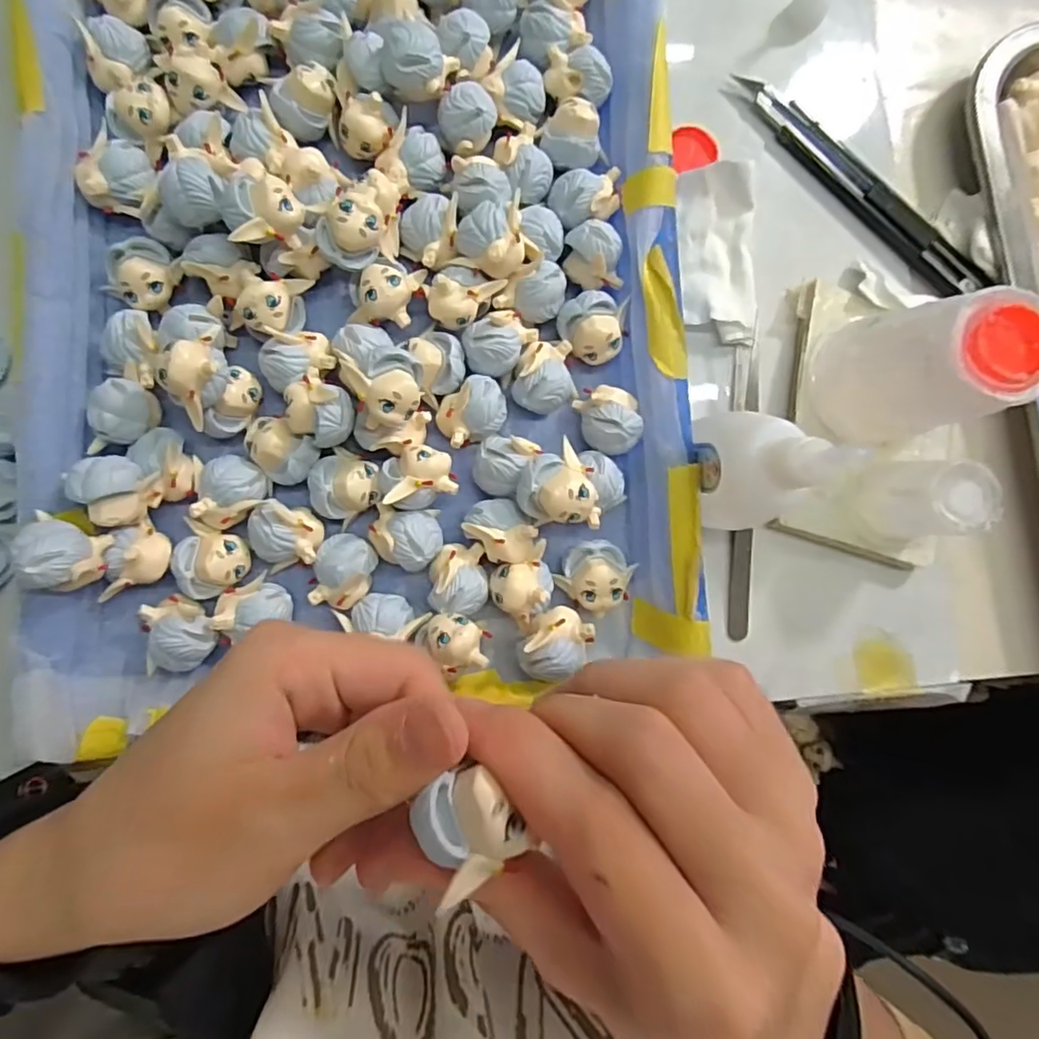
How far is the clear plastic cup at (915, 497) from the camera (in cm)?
24.1
